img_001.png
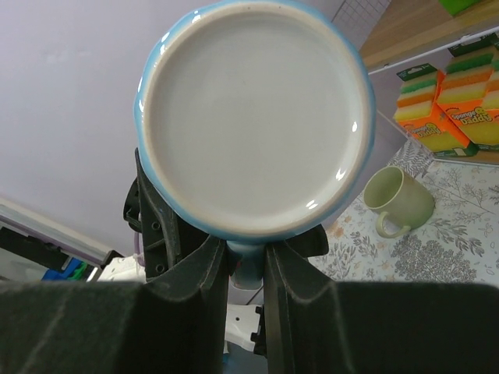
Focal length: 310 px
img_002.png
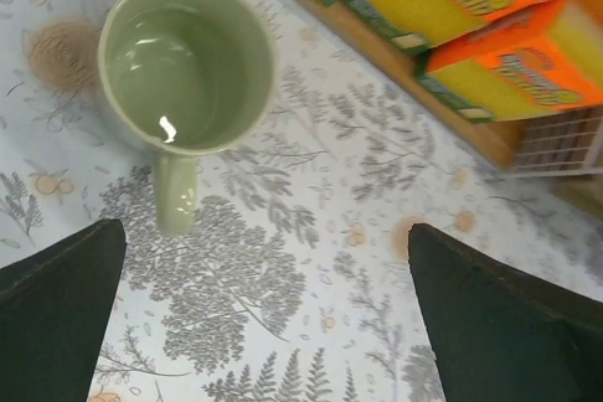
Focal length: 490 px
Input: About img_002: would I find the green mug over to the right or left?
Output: left
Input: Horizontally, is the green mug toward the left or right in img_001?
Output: right
